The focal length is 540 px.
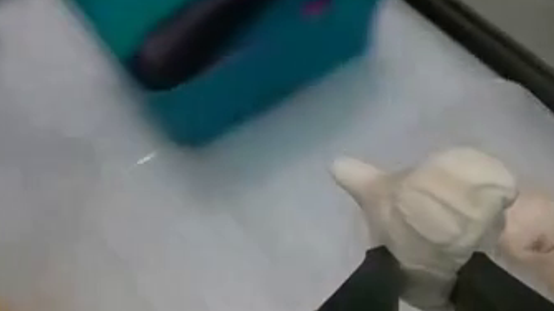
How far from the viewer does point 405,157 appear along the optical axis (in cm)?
35.1

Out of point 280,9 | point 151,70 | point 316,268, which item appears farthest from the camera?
point 280,9

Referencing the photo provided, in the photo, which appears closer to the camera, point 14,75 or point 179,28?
point 179,28

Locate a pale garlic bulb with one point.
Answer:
[440,219]

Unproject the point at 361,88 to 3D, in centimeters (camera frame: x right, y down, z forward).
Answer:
(6.2, -4.9, 38.9)

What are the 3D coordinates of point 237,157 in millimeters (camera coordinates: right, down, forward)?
(-25, 2, 366)

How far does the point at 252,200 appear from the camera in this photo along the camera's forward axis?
346mm

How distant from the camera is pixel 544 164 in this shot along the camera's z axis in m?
0.34

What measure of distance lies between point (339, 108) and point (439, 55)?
92 mm

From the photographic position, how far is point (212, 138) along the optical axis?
377 millimetres

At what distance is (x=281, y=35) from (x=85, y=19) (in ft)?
0.42

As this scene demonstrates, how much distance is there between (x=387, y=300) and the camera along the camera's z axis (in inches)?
3.02

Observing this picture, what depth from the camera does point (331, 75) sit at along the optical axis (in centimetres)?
39.8

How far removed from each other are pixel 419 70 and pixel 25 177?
0.28 meters

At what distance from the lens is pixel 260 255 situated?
1.064ft

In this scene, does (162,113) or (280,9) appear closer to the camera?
(162,113)

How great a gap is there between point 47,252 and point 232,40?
17.8 cm

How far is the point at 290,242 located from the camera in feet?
1.07
